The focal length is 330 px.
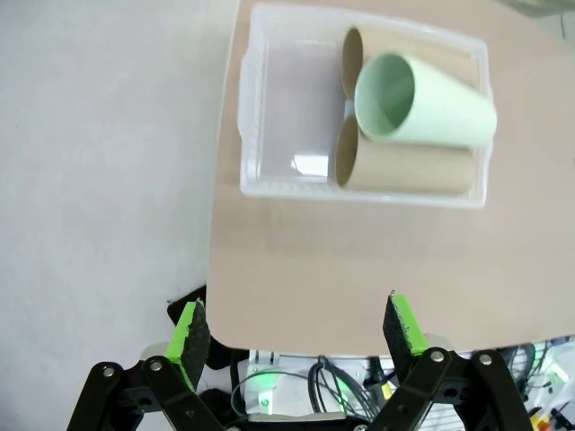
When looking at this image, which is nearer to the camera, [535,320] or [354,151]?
[354,151]

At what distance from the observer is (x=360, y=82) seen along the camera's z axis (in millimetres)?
302

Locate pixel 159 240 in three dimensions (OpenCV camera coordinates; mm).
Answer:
(-541, 85, 1307)

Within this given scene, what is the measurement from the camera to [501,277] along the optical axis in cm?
44.1

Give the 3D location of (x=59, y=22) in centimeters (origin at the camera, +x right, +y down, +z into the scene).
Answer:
(-111.4, -96.7, 109.2)

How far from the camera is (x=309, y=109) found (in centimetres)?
39.2

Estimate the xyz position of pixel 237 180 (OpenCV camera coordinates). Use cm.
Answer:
(-6.2, -5.1, 40.4)

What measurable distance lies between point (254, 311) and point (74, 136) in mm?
1296

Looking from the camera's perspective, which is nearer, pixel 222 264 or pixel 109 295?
pixel 222 264

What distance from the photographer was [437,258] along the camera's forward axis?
0.430 meters

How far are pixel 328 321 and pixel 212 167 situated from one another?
958 millimetres

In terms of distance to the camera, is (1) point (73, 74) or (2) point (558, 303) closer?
(2) point (558, 303)

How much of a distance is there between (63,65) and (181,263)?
43.57 inches

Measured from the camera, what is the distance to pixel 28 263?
129.9 cm

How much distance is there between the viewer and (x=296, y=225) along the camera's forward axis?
1.366ft

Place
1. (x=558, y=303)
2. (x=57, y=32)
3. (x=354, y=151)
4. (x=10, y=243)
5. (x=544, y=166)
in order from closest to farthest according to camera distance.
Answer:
1. (x=354, y=151)
2. (x=544, y=166)
3. (x=558, y=303)
4. (x=57, y=32)
5. (x=10, y=243)

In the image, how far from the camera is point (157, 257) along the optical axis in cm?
132.0

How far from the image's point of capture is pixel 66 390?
1.451m

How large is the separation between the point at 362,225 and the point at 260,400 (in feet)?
1.416

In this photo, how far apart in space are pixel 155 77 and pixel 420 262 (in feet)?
4.051

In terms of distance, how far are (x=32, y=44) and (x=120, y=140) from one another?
819mm

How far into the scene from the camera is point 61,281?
1323mm

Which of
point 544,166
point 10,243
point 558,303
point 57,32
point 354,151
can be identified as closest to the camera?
point 354,151
